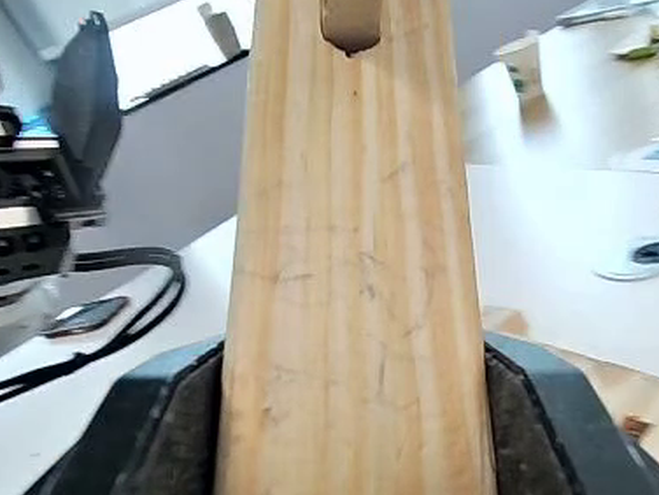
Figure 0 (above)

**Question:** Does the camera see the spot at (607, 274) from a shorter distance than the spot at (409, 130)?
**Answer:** No.

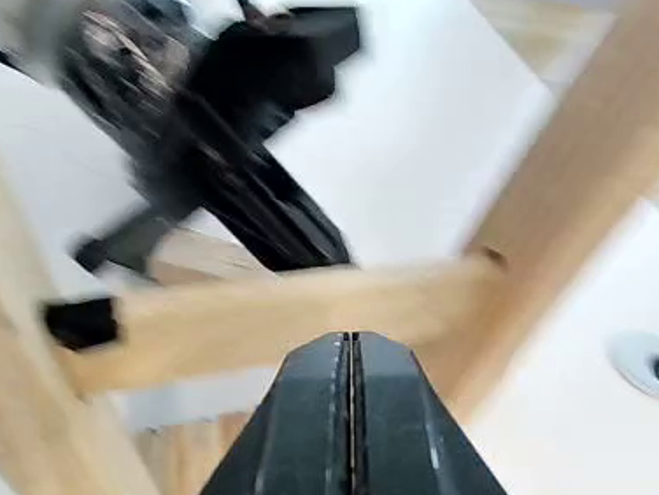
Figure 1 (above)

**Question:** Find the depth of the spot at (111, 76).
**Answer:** About 22 centimeters.

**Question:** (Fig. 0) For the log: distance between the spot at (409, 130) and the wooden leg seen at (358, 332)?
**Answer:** 4 centimeters or so.

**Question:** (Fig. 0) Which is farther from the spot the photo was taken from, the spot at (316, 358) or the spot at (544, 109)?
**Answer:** The more distant is the spot at (544, 109).

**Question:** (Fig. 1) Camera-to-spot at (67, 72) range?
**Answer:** About 23 centimeters.

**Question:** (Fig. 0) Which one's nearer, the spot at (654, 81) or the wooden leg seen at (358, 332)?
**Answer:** Should be the wooden leg seen at (358, 332).

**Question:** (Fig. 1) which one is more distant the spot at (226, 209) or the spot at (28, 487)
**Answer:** The farther one is the spot at (226, 209).

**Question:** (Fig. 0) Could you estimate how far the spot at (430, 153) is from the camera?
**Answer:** Somewhere near 10 centimeters.

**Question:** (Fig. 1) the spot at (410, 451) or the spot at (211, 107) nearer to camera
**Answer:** The spot at (410, 451) is nearer.

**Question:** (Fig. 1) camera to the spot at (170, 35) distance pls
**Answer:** Maybe 22 centimeters.

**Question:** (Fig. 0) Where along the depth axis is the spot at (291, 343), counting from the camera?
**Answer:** Estimated at 8 centimeters.

